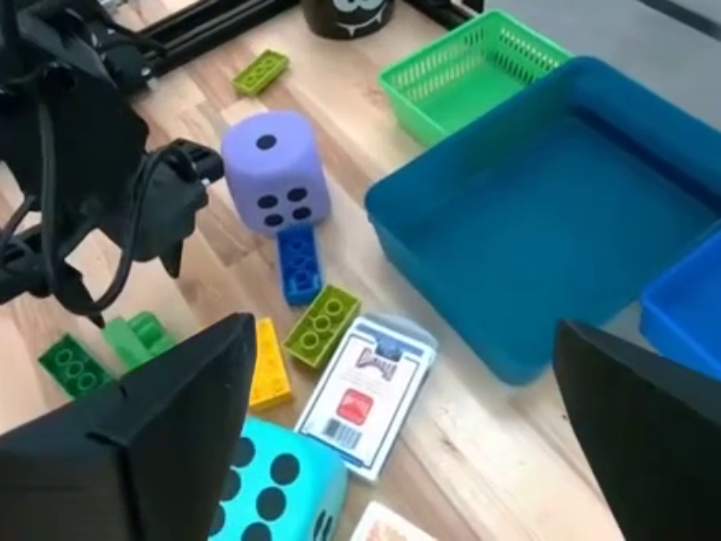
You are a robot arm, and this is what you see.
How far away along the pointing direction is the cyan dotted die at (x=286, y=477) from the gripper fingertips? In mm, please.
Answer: Roughly 139 millimeters ahead of the tips.
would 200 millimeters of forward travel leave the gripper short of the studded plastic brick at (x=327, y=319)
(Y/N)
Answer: Y
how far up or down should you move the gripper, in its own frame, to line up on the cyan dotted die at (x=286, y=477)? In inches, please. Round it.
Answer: The up/down move of the end effector in its own frame that lines it up with the cyan dotted die at (x=286, y=477) is 7 inches down.
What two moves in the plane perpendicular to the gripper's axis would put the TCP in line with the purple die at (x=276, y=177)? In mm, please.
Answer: To line the gripper up with the purple die at (x=276, y=177) in its own frame, it should move 74 millimeters left and 43 millimeters down.
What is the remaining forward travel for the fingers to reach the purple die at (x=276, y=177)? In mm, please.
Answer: It's 321 millimeters.
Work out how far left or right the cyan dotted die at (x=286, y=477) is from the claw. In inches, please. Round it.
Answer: 2 inches left or so.
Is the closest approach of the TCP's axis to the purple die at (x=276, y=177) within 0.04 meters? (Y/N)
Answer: N
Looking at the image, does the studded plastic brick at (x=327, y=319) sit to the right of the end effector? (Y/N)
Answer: N
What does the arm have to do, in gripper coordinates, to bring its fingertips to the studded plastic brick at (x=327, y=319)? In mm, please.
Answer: It's 33 millimeters left, 144 millimeters down and 273 millimeters forward in the gripper's frame.
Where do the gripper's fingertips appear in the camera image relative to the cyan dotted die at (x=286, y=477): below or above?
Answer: In the camera image, the gripper's fingertips are above the cyan dotted die at (x=286, y=477).
